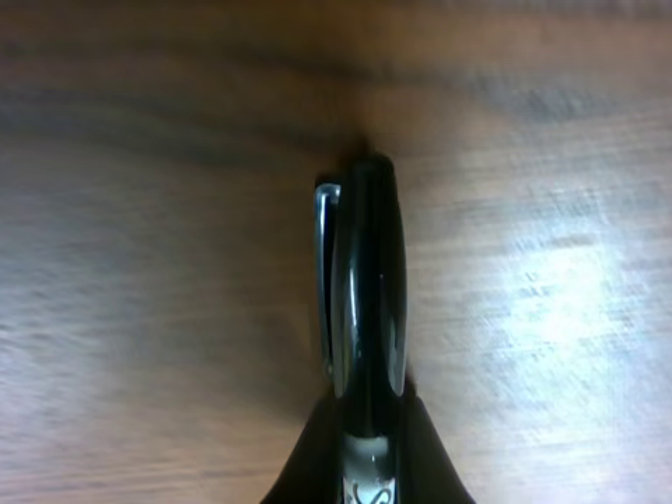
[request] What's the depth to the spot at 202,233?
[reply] 7.9 centimeters
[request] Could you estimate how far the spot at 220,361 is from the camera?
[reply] 9.3 centimeters
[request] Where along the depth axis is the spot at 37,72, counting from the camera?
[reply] 6.9 centimeters
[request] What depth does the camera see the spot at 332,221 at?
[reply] 7.6 centimeters
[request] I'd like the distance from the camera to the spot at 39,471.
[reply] 11.1 centimeters
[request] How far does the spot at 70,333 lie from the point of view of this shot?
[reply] 9.1 centimeters
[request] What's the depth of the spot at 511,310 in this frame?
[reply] 8.3 centimeters
